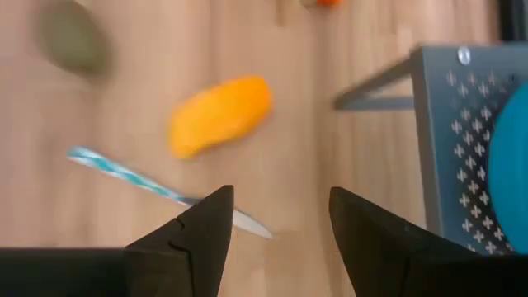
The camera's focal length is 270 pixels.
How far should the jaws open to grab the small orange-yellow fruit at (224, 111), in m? About 0.053 m.
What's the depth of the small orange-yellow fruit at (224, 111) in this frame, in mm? About 267 mm.
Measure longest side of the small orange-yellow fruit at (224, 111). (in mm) About 109 mm.
